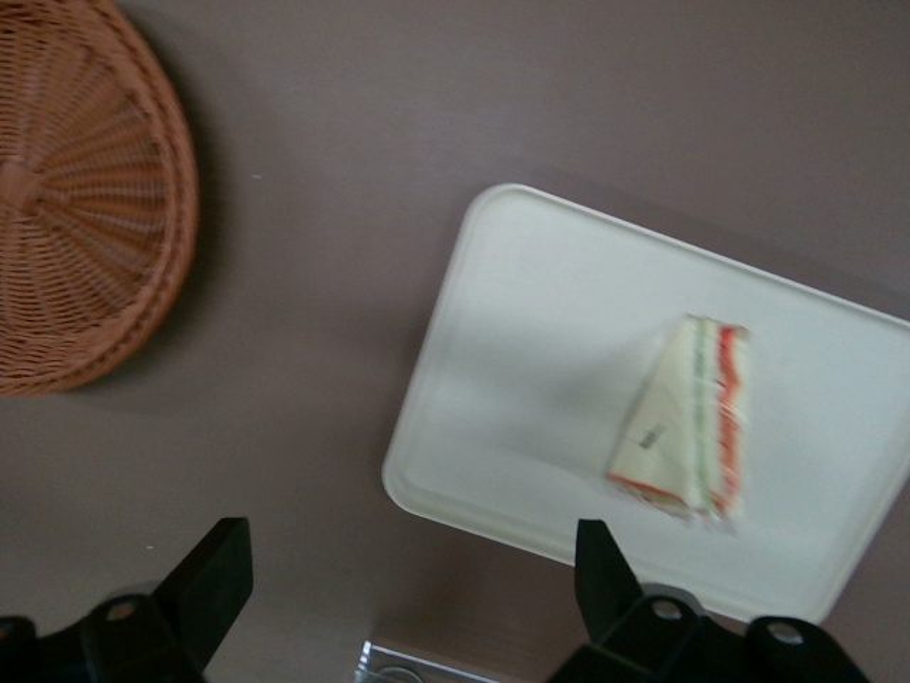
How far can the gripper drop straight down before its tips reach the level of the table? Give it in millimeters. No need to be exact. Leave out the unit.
266
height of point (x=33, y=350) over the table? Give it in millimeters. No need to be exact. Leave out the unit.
28
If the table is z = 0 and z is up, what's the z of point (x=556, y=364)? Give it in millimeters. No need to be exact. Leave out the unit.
0
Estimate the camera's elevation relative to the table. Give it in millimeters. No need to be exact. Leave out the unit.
413
